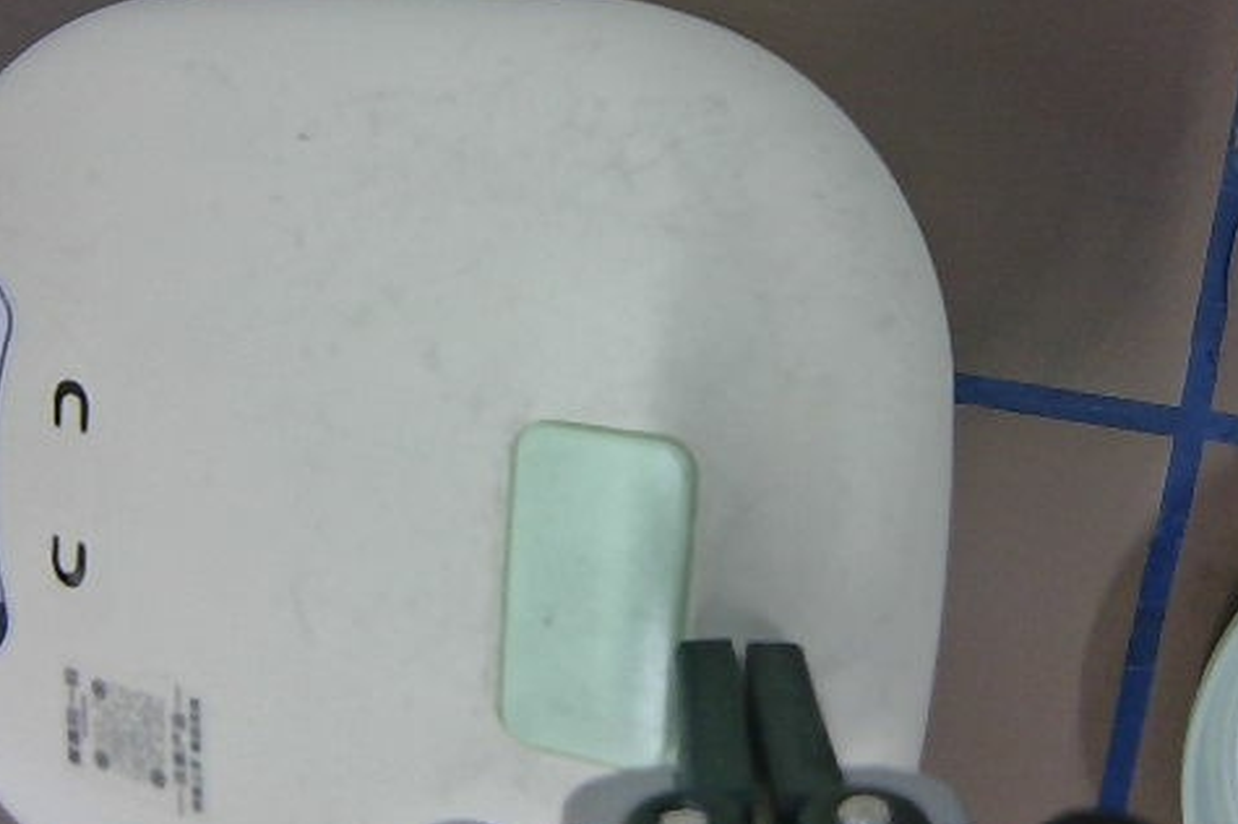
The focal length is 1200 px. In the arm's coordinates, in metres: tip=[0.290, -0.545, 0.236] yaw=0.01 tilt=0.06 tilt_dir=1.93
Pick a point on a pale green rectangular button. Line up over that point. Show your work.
Pale green rectangular button: at (598, 588)
Spot straight below the gripper: (730, 636)
Offset right in the image ≈ -0.021 m
Offset up in the image ≈ 0.009 m
Image right, in the arm's axes = (cos(yaw), sin(yaw)) = (cos(0.01), sin(0.01)) = (1.000, 0.010)
Image up, in the arm's axes = (-sin(yaw), cos(yaw)) = (-0.010, 1.000)
Move = offset right × image right + offset up × image up = -0.021 × (1.000, 0.010) + 0.009 × (-0.010, 1.000) = (-0.021, 0.009) m
Target = tip + move = (0.290, -0.545) + (-0.021, 0.009) = (0.269, -0.536) m
Distance to move = √((-0.021)² + 0.009²) = 0.023 m
Lined up before moving (within 0.02 m)? 0.023 ≥ 0.02, so no
